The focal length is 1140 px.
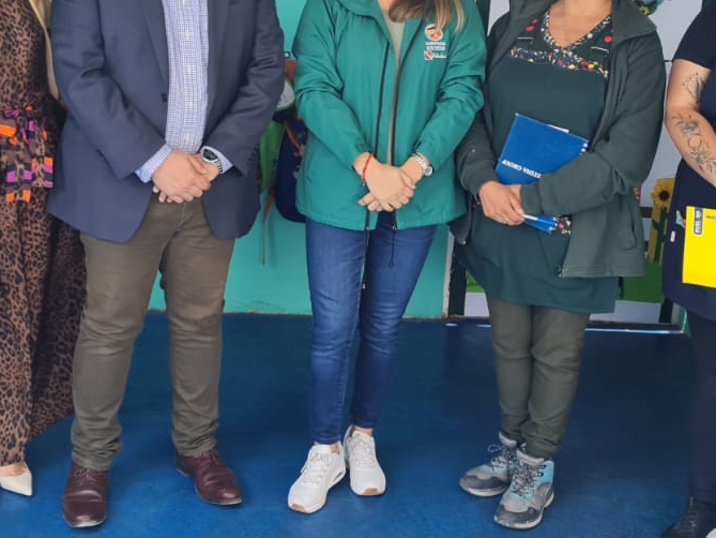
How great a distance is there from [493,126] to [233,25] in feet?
2.28

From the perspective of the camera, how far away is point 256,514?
2.92m

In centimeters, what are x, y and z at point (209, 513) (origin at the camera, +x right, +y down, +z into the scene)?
(-38, 62, 291)

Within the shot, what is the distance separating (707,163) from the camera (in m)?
2.59

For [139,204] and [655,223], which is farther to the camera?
[655,223]

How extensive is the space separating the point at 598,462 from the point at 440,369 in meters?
0.74

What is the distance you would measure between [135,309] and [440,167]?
2.74 ft

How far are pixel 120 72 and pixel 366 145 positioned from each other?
2.03ft

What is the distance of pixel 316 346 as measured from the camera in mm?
2986

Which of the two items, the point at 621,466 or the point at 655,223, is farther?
the point at 655,223

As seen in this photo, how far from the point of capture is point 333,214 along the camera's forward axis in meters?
2.79

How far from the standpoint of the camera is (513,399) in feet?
10.0

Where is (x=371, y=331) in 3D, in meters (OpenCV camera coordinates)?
(0.03, 0.16, 3.00)

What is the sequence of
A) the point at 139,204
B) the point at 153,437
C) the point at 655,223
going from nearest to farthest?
the point at 139,204 → the point at 153,437 → the point at 655,223

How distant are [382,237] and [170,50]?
715 mm

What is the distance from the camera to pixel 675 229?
2753 mm

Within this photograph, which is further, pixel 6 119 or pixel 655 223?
pixel 655 223

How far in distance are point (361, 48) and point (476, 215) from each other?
0.53 m

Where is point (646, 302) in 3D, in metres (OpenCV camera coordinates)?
(1.12, 0.13, 4.52)

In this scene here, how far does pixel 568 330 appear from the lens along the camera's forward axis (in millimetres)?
2898

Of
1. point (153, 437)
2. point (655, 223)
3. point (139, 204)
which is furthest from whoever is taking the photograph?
point (655, 223)

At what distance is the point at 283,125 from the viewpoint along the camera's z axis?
3835 mm

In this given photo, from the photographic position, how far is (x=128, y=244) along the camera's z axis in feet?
8.74
